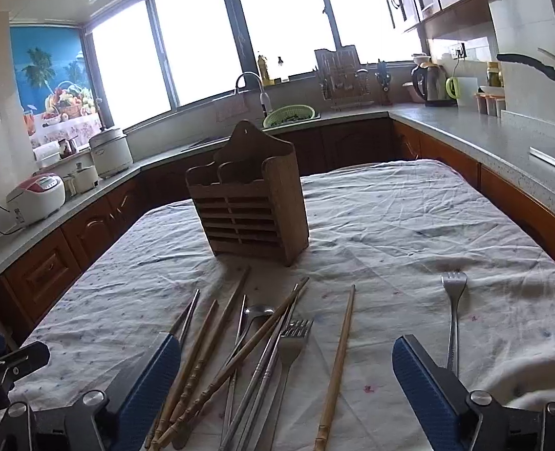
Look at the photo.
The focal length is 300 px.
Input: How far does the spot at (458, 171) lie from the point of view of this shot? Don't use digits.
Output: sixty-seven centimetres
Input: Depth check: which is nearer the camera, the spot at (183, 155) or the spot at (106, 120)?
Output: the spot at (183, 155)
Input: How much more remote from the camera is the spot at (185, 136) than the spot at (352, 275)? Don't use digits.
Output: one hundred seventy-nine centimetres
Input: So how far away from us is the spot at (480, 381) in this picture? Don't use digits.
Output: sixteen centimetres
Input: Is the spot at (475, 38) less than 200 centimetres out from the lens?
Output: yes
Input: If I drew a straight line from the spot at (352, 275) to the spot at (106, 120), how long would it be? Don't use digits.
Output: two hundred sixty-nine centimetres
